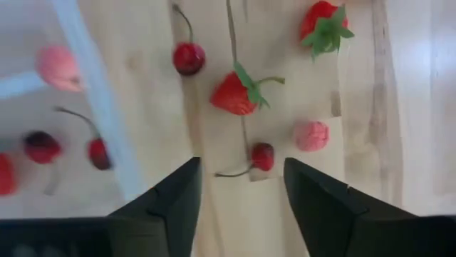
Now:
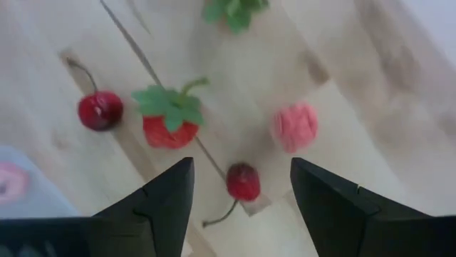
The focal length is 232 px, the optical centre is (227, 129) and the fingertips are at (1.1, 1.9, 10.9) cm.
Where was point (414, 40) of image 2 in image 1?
[392, 117]
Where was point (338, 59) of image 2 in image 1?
[350, 107]
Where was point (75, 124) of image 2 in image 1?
[155, 55]
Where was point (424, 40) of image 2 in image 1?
[396, 120]
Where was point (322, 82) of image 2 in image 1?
[335, 116]
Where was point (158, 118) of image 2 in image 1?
[245, 89]
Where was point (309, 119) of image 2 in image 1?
[326, 136]
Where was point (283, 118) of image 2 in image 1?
[313, 127]
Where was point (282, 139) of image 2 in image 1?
[305, 140]
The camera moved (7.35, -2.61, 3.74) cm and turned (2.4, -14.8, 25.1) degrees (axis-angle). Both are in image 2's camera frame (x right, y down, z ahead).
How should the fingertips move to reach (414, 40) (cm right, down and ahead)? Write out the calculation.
In image 1: (392, 117)
Lens distortion: small
Without the rotation = (392, 117) rotated by (-2.4, 14.8, -25.1) degrees = (475, 24)
Shift in x = 475 − 414 = 61 px
Pixels from centre = 475 − 227 = 248 px
Depth = (focal length × move right − pixels from centre × move ahead) / shift = (232 × 7.35 − 248 × 3.74) / 61 = (1705.2 − 927.52) / 61 = 777.68 / 61 = 12.7 cm
Right of the camera ≈ 10.4 cm
Down from the camera ≈ -5.0 cm
Offset = (right, down, depth) − fingertips = (10.4, -5.0, 12.7) − (1.1, 1.9, 10.9) = (9.3, -6.9, 1.8) cm
Between the fingers? no
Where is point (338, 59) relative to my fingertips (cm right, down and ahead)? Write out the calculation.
In image 1: (350, 107)
Lens distortion: small
Without the rotation = (350, 107) rotated by (-2.4, 14.8, -25.1) degrees = (413, 40)
Shift in x = 413 − 338 = 75 px
Pixels from centre = 413 − 227 = 186 px
Depth = (focal length × move right − pixels from centre × move ahead) / shift = (232 × 7.35 − 186 × 3.74) / 75 = (1705.2 − 695.64) / 75 = 1009.56 / 75 = 13.5 cm
Right of the camera = (x − centre x) × depth / focal length = (338 − 227) × 13.5 / 232 = 6.5 cm
Down from the camera = (y − centre y) × depth / focal length = (59 − 129) × 13.5 / 232 = -4.1 cm
Offset = (right, down, depth) − fingertips = (6.5, -4.1, 13.5) − (1.1, 1.9, 10.9) = (5.4, -6.0, 2.6) cm
Between the fingers? no
